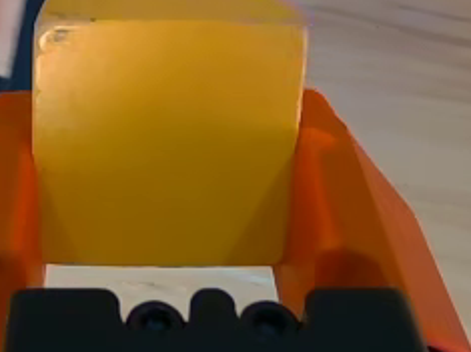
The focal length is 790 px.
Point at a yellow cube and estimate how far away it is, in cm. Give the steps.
Location: (169, 79)
Edge pixels: (32, 118), (297, 126)
Size in pixels = sqrt((297 - 32)**2 + (126 - 118)**2) = 265 px
True size ~ 4.1 cm
Depth = focal length * true size / size in pixels = 790 * 4.1 / 265 = 12.2 cm
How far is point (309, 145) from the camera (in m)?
0.12
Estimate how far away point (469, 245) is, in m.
0.27
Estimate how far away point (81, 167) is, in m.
0.12
